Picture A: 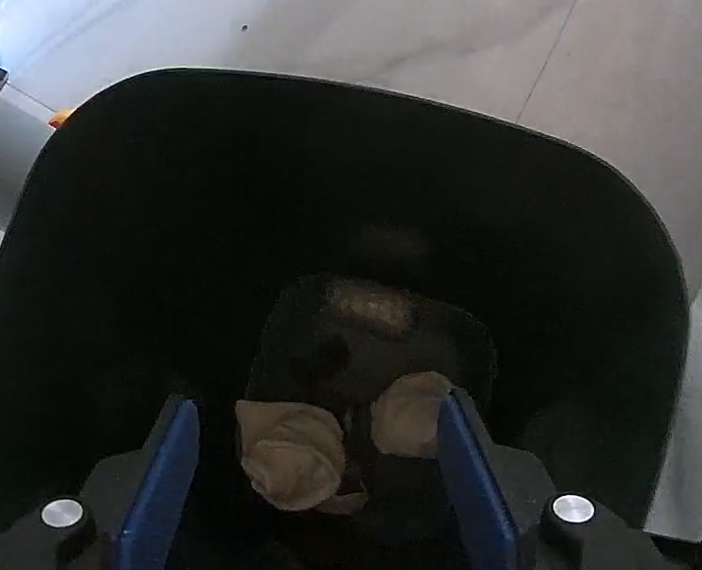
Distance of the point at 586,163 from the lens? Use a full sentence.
The picture puts the point at 586,163 at a depth of 15.1 cm.
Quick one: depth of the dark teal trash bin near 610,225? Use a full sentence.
The depth at the dark teal trash bin near 610,225 is 15.9 cm.
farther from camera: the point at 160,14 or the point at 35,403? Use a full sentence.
In terms of distance to the camera, between the point at 160,14 and the point at 35,403 the larger belongs to the point at 160,14.
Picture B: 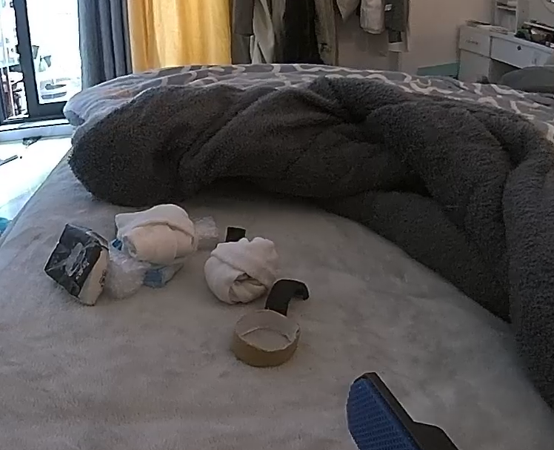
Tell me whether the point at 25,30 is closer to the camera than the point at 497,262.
no
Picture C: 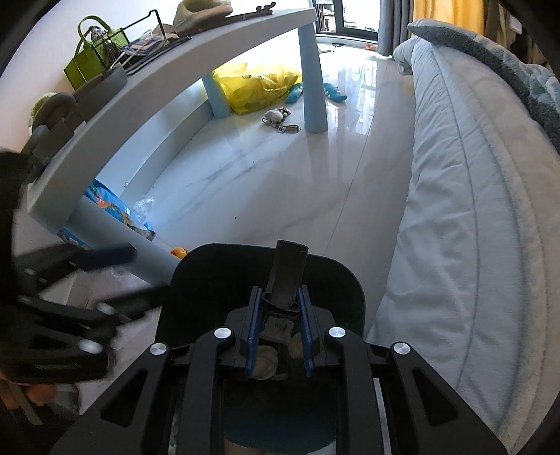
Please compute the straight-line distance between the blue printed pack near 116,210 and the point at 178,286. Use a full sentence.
The estimated distance from the point at 178,286 to the blue printed pack near 116,210 is 43.5 cm.
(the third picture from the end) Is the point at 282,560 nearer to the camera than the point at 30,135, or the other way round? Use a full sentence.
Out of the point at 30,135 and the point at 282,560, closest to the camera is the point at 30,135.
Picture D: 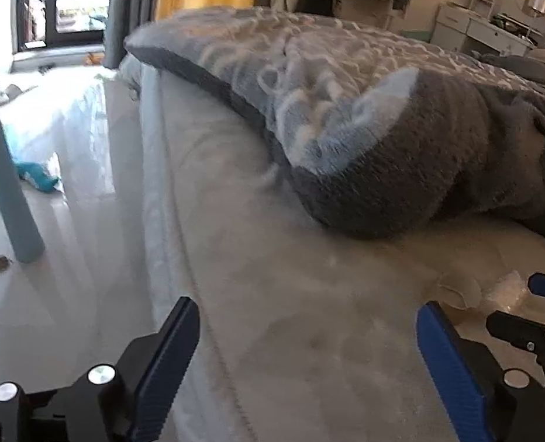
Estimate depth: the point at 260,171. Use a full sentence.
The camera sees the point at 260,171 at a depth of 36.9 cm.
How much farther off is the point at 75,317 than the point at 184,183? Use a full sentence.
Seen from the camera, the point at 75,317 lies further off than the point at 184,183 by about 29.2 cm.
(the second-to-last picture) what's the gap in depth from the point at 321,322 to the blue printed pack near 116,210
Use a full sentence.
Behind the point at 321,322, at a greater camera distance, sits the blue printed pack near 116,210, by 38.5 cm.
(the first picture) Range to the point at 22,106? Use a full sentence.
The camera sees the point at 22,106 at a depth of 51.1 cm.
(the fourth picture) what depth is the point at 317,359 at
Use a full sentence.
The range from the camera to the point at 317,359 is 21.1 cm.
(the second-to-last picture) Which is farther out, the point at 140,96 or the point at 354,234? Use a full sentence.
Between the point at 140,96 and the point at 354,234, the object deeper in the scene is the point at 354,234.
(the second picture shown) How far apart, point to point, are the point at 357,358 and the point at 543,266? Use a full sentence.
Going straight from the point at 357,358 to the point at 543,266 covers 17.9 cm.
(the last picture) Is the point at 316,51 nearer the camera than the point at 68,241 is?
yes
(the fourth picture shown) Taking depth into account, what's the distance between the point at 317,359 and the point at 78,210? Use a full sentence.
The distance separating the point at 317,359 and the point at 78,210 is roughly 86.7 cm.
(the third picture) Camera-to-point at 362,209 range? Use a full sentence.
From where the picture was taken, the point at 362,209 is about 54.4 cm away.
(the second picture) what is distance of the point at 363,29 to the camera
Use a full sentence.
As far as I can tell, the point at 363,29 is 208.0 cm from the camera.
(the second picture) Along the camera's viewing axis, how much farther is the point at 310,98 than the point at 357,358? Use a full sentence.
From the viewpoint, the point at 310,98 is farther than the point at 357,358 by approximately 23.8 cm.
